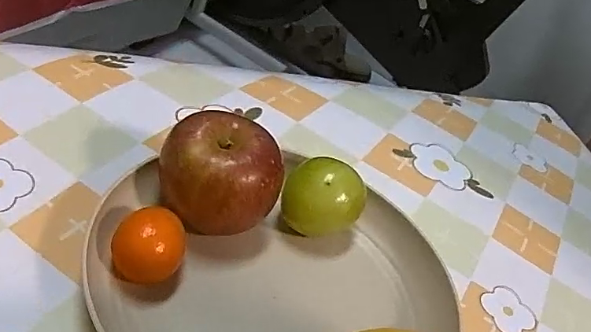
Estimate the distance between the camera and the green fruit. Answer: Roughly 32.4 centimeters
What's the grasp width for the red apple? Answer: Roughly 6.4 centimeters
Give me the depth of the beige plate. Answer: Roughly 29.8 centimeters
